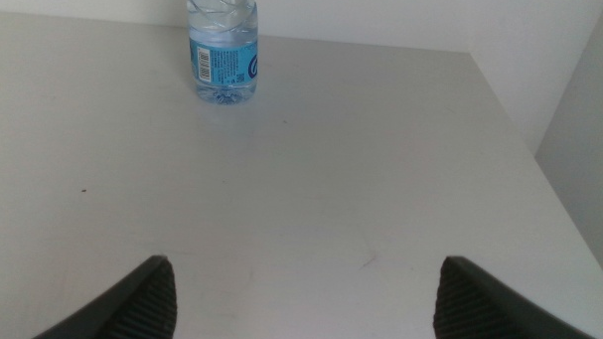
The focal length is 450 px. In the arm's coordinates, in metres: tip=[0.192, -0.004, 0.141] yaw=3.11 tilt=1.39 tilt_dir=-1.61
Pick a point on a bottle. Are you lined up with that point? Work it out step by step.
Bottle: at (222, 6)
Spot straight below the gripper: below the image
Gap right in the image ≈ -0.064 m
Gap up in the image ≈ 0.336 m
Image right, in the arm's axes = (cos(yaw), sin(yaw)) = (cos(3.11), sin(3.11)) = (-1.000, 0.032)
Image up, in the arm's axes = (-sin(yaw), cos(yaw)) = (-0.032, -1.000)
Move = gap right · image right + gap up · image up = -0.064 · (-1.000, 0.032) + 0.336 · (-0.032, -1.000) = (0.053, -0.338) m
Goal = tip + move = (0.192, -0.004) + (0.053, -0.338) = (0.245, -0.342) m
Distance to move = √(0.053² + (-0.338)²) = 0.342 m
Lined up (within 0.02 m)? 0.342 ≥ 0.02, so no
